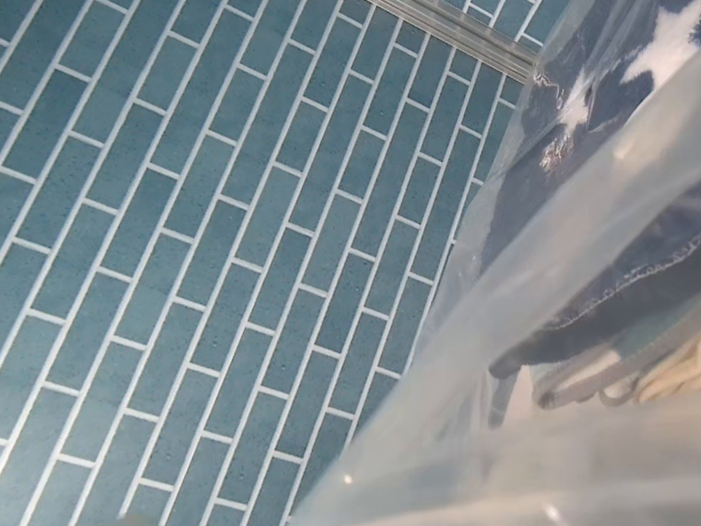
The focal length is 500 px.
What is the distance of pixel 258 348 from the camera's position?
670 mm

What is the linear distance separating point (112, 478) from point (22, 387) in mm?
129

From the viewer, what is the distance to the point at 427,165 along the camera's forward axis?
71.2 cm

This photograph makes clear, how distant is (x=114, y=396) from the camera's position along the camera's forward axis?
658 millimetres

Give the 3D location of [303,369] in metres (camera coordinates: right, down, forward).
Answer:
(-0.050, 0.126, 0.667)

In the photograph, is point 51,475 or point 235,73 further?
point 235,73

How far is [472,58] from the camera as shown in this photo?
2.416 ft

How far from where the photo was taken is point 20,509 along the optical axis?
64.0 cm

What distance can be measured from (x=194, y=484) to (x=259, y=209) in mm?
313

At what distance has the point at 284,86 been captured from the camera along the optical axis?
0.718m

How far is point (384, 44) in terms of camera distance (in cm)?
73.3

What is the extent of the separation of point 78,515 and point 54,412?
0.351 ft

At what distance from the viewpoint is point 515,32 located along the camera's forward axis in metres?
0.697

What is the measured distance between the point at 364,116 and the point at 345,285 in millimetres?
219

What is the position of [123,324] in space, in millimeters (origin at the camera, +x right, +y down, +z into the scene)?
(-242, 68, 669)

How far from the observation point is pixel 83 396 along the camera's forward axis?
25.90 inches

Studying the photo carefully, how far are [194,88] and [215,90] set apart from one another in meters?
0.024

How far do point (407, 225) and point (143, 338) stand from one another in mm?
334

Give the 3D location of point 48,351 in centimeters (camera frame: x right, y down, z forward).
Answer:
(-31.1, 9.3, 66.3)

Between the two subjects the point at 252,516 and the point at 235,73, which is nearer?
the point at 252,516
